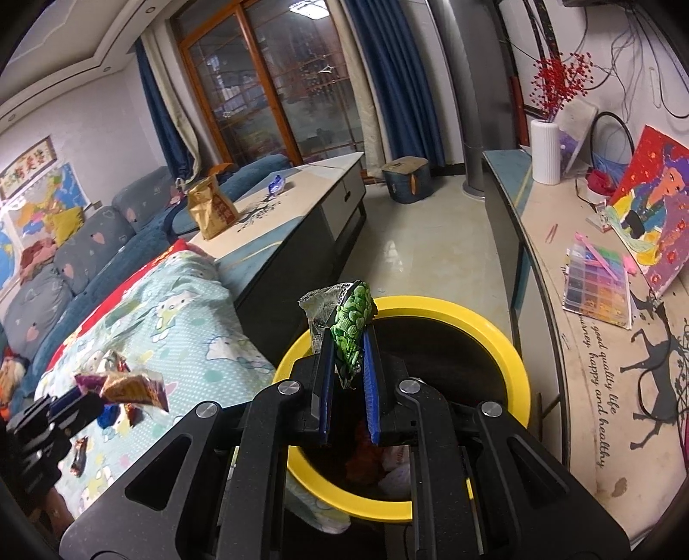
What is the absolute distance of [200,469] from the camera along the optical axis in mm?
44

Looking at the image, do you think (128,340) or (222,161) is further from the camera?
(222,161)

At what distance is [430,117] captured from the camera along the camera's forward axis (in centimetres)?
154.3

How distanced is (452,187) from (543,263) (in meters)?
1.484

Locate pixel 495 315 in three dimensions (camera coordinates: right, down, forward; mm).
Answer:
(548, 147, 842)

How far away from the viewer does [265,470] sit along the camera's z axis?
4.7 cm

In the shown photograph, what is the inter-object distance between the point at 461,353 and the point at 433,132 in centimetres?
176.9

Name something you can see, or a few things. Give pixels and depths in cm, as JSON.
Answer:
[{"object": "green snack packet", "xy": [353, 331], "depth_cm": 11.2}, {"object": "yellow-rimmed bin", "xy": [512, 366], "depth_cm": 22.9}]

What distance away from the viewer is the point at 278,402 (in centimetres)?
7.2

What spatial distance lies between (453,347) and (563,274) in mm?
274

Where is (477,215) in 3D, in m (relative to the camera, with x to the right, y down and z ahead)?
(0.765, -0.336, 1.358)

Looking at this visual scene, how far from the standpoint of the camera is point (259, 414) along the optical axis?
0.216 ft

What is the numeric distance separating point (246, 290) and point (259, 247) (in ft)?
0.702

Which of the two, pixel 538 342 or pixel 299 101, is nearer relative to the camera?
pixel 538 342

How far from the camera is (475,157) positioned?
1.367 meters

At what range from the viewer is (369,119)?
166.1 centimetres

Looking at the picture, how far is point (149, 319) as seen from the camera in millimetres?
378

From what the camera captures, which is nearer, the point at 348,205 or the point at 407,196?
the point at 348,205
